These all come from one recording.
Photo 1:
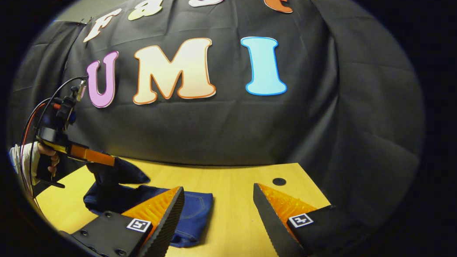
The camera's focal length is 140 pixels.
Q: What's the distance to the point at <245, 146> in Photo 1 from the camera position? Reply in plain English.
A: It's roughly 0.597 m from the lens.
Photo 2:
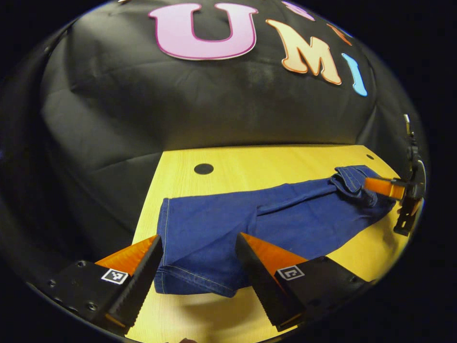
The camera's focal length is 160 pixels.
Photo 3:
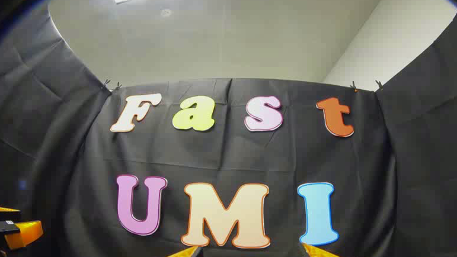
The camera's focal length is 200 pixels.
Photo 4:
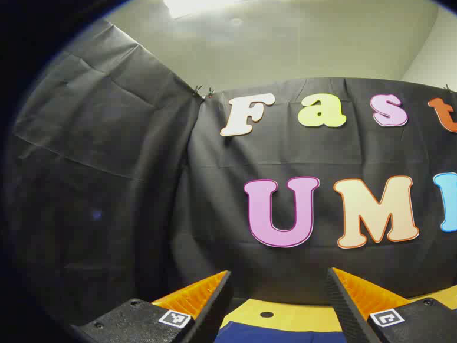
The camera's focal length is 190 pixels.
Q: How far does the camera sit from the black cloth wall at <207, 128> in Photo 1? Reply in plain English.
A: 0.567 m or so.
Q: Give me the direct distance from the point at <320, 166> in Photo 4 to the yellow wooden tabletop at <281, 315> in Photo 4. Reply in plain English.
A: Roughly 0.702 m.
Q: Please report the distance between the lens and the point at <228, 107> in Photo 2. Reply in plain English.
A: 0.447 m or so.
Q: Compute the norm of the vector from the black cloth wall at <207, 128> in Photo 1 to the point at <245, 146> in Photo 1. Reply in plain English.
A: roughly 0.183 m
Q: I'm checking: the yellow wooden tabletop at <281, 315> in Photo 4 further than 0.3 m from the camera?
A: yes
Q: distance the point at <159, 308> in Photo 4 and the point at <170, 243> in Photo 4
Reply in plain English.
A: ~0.883 m
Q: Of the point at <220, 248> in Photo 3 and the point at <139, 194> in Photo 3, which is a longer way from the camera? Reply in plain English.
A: That's the point at <139, 194> in Photo 3.
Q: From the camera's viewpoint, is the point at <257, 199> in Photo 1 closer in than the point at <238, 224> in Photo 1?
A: yes
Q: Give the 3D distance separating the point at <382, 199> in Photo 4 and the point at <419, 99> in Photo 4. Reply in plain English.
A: It's about 0.742 m.
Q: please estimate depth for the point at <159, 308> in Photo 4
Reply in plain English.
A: Close to 0.070 m.
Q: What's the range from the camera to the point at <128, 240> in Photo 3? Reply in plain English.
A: Somewhere near 0.610 m.
